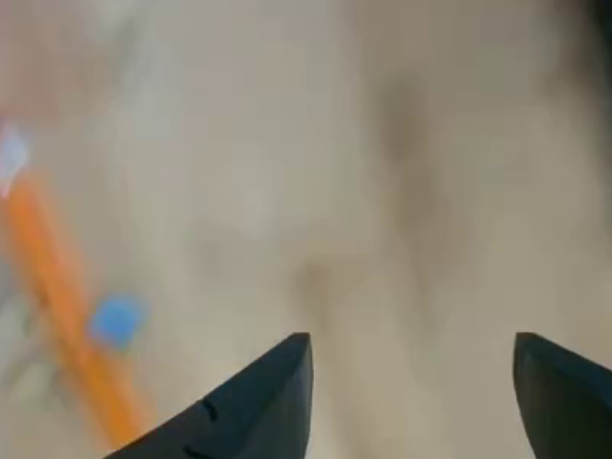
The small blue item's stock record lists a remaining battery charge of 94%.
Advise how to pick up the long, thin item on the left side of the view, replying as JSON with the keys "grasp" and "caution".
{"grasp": "close the fingers across its narrow width, near the middle of its length", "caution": "get a sharper view first, since the image is blurry and nearby items could be bumped"}

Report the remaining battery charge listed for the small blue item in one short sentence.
The small blue item's listed battery charge is 94%.

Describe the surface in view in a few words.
A blurry beige surface with brownish streaks

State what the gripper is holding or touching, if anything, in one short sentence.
Nothing can be seen between the gripper's fingers, which are apart.

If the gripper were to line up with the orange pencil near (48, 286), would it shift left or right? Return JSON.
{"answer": "left"}

